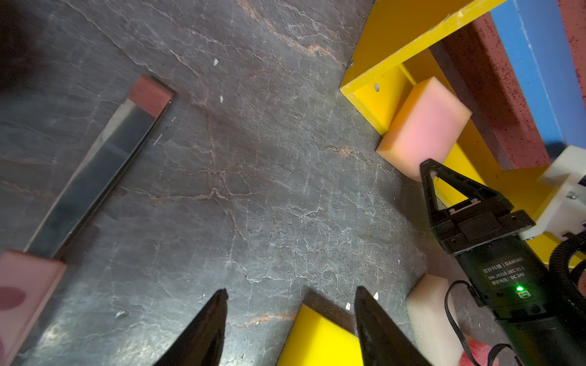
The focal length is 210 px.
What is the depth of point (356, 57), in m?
0.253
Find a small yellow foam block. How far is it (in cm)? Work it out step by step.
Pixel: (432, 117)
Opposite edges: (398, 112), (453, 146)
Apparent span = √((453 - 398)² + (146 - 112)²) = 65 px
Physical span ≈ 7.9 cm
Depth = focal length · physical span / apparent span = 210 · 7.9 / 65 = 25.5 cm
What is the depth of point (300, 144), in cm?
21.0
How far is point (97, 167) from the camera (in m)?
0.113
